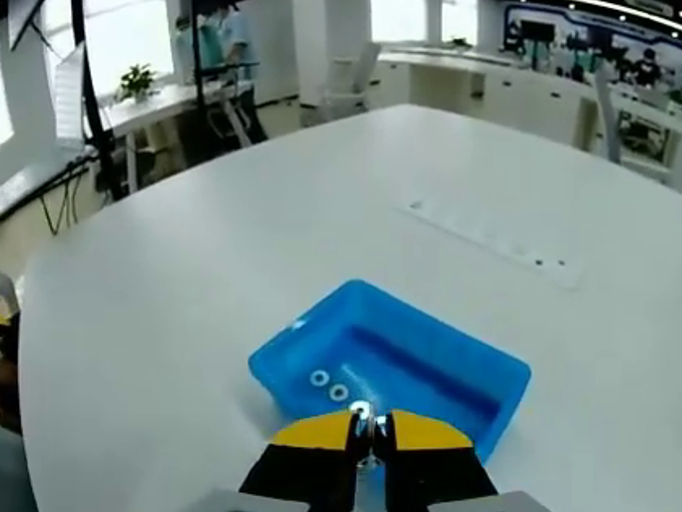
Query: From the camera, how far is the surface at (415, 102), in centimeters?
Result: roughly 284 centimeters
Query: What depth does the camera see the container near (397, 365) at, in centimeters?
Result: roughly 28 centimeters
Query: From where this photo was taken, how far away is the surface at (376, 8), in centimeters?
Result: roughly 409 centimeters
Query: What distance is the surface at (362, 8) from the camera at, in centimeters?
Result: roughly 326 centimeters
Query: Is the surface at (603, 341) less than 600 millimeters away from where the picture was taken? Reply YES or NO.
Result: YES
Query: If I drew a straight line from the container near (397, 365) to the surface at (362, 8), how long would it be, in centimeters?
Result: roughly 423 centimeters
